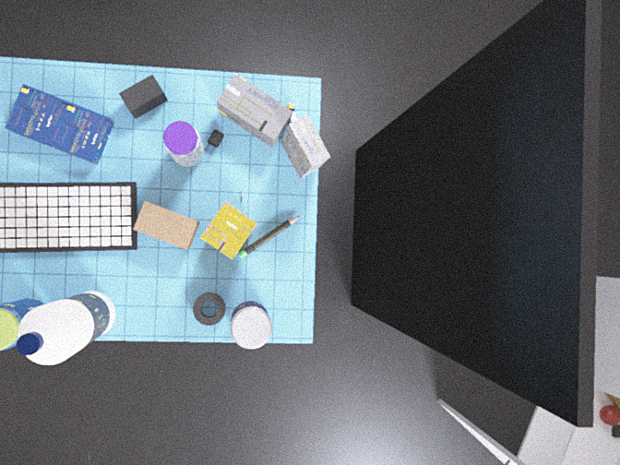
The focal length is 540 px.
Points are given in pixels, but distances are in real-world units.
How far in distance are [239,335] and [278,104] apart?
424 mm

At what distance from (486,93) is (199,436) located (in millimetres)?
1475

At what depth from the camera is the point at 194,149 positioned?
92.6 centimetres

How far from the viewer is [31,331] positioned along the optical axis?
71.9 cm

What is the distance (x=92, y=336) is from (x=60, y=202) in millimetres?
279

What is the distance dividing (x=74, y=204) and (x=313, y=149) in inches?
18.30

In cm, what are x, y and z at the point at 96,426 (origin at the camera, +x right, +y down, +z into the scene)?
(-71.7, 65.2, 179.2)

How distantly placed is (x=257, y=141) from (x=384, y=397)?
1.208 m

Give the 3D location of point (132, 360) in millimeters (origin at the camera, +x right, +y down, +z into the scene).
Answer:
(-602, 433, 1812)

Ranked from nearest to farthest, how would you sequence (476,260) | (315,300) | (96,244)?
(476,260), (96,244), (315,300)

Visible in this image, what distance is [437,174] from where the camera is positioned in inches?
44.12

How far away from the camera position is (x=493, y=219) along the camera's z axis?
34.32 inches

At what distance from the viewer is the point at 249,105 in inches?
38.79

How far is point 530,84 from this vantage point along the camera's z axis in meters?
0.773

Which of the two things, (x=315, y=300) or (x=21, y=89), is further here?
(x=315, y=300)

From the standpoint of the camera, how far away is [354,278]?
1.868 m

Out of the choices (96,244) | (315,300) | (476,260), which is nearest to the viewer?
(476,260)

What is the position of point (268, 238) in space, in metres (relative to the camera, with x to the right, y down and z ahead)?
(-0.080, 0.012, 1.050)

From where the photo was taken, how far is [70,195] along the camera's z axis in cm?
99.8

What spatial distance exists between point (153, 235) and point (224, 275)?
15.9 centimetres

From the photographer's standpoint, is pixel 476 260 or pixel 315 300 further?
pixel 315 300

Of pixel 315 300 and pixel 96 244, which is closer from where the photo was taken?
pixel 96 244

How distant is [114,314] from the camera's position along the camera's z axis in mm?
1017
